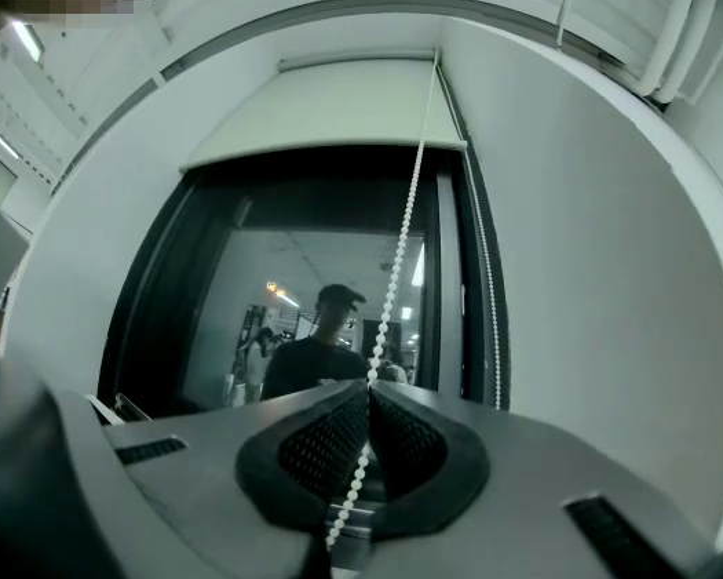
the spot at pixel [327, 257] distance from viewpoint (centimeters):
37.0
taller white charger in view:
N
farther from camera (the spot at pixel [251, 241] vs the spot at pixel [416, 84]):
spot at pixel [416, 84]
